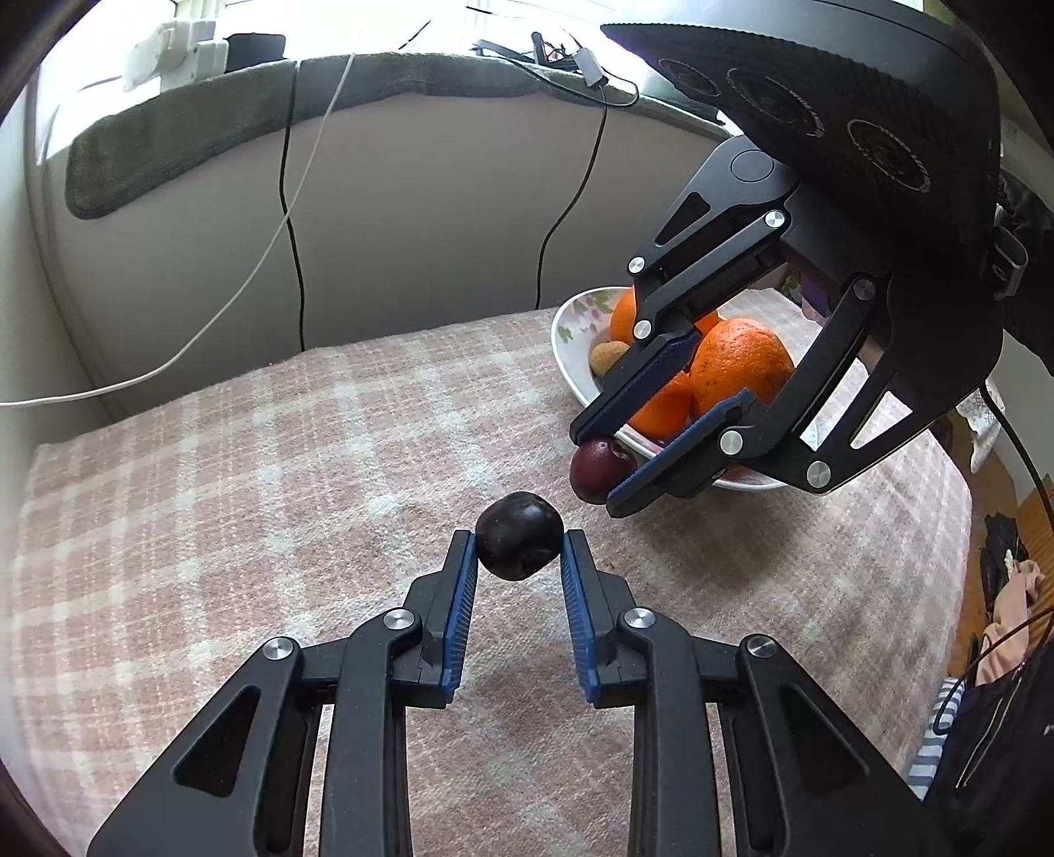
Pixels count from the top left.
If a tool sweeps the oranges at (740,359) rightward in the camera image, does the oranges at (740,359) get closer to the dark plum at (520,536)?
No.
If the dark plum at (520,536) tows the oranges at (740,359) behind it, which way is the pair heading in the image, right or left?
Left.
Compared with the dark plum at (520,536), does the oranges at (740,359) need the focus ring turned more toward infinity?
Yes.
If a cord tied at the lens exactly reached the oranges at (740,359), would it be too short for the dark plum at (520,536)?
No.
